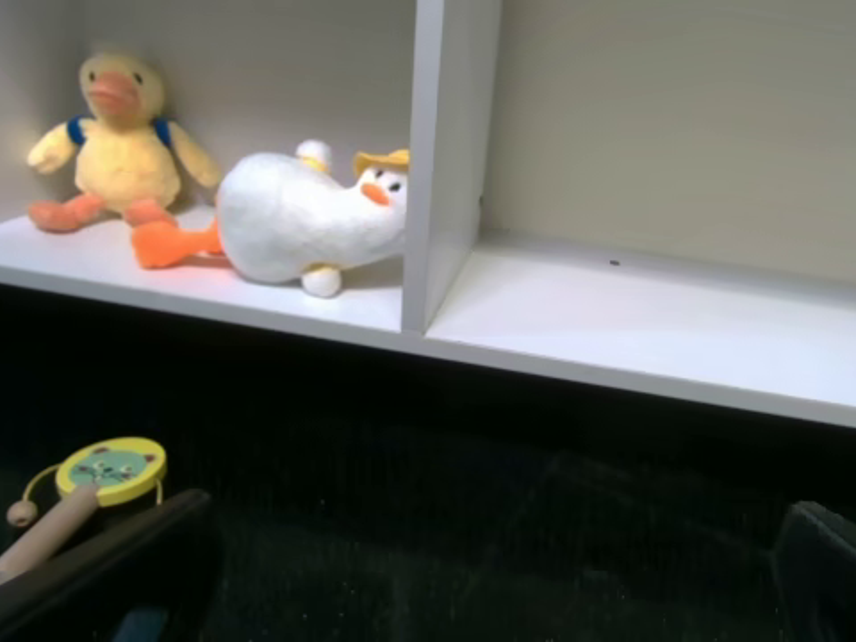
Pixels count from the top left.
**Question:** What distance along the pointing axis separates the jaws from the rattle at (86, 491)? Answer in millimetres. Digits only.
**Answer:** 138

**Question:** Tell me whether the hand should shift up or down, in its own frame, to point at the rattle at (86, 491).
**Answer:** down

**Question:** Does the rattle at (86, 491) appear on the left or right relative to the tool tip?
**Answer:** left

